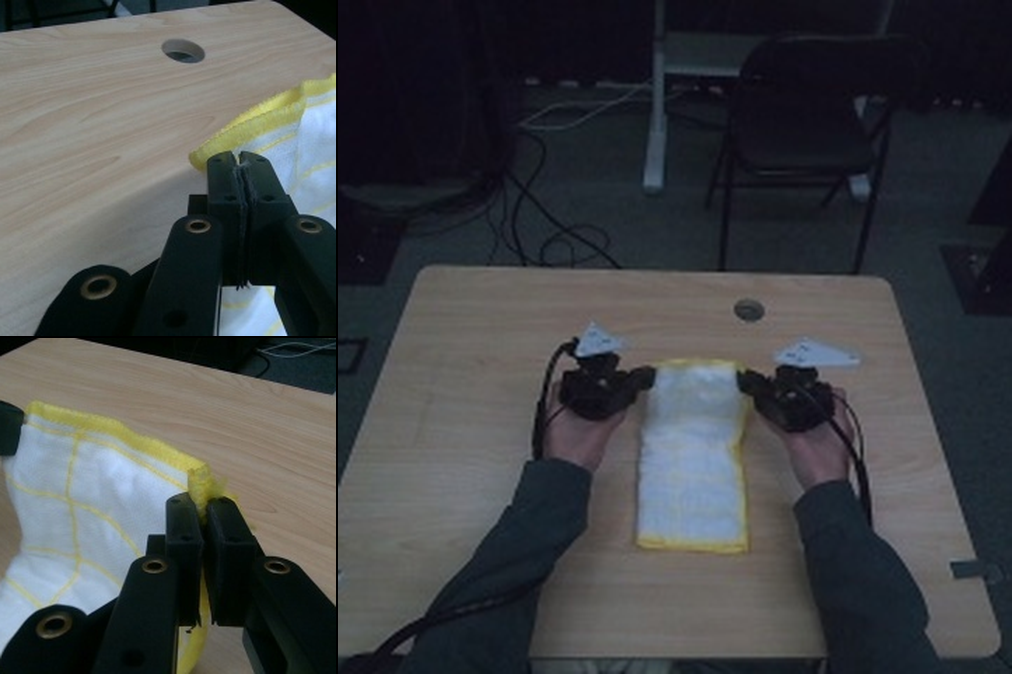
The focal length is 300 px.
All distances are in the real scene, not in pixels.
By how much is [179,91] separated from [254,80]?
0.302 feet

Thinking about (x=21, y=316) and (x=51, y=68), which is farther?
(x=51, y=68)

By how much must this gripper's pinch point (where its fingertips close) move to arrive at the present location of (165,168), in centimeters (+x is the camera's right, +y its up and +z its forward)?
(-2.5, 0.7, 12.5)

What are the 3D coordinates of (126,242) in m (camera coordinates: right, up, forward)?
(-0.025, -0.047, 0.195)

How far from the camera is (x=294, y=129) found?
4.88 inches

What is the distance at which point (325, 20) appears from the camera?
0.51 m

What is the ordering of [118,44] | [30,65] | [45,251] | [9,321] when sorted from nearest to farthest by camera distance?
[9,321] < [45,251] < [30,65] < [118,44]

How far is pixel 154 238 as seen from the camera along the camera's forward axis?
0.20m

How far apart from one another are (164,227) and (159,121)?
0.10 m

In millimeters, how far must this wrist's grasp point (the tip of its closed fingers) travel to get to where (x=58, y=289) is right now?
120

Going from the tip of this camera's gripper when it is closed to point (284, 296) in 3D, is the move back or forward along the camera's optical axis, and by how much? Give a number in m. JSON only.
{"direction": "back", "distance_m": 0.038}

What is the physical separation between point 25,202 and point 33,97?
10.3cm

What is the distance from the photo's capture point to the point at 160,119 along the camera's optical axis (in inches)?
10.59

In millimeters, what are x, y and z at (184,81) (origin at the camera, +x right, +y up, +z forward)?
(17, 87, 309)

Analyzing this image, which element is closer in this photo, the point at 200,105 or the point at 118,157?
the point at 118,157

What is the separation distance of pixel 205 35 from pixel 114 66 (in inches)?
5.30

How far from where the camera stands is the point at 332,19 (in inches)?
19.82

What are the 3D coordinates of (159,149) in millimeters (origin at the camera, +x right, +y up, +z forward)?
(-6, 15, 248)

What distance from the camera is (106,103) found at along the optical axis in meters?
0.27

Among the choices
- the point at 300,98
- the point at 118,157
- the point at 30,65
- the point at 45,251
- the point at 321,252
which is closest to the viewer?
the point at 321,252

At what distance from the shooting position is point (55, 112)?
258 millimetres

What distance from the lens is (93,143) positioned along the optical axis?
0.24 meters

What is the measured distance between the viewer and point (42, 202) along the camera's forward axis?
0.21m

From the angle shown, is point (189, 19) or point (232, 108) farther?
point (189, 19)

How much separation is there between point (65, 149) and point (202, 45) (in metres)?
0.21

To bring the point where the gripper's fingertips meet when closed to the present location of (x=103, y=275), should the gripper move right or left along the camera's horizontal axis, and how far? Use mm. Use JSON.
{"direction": "left", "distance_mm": 37}

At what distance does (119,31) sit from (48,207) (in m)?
0.23
